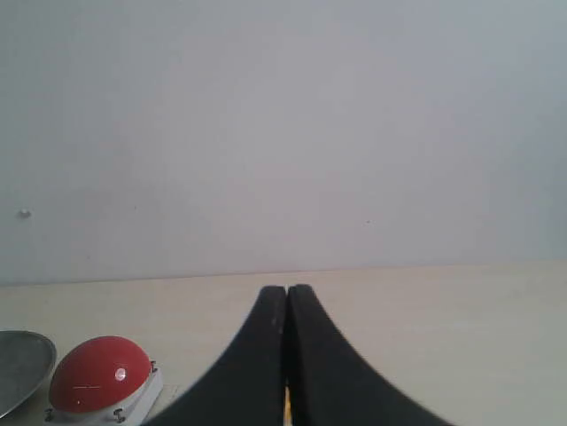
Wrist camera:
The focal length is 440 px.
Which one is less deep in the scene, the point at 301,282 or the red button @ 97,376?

The red button @ 97,376 is closest.

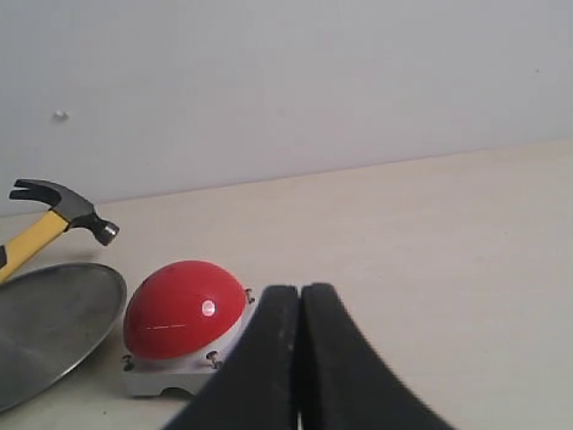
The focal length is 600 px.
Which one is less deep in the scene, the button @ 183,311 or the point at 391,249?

The button @ 183,311 is closest.

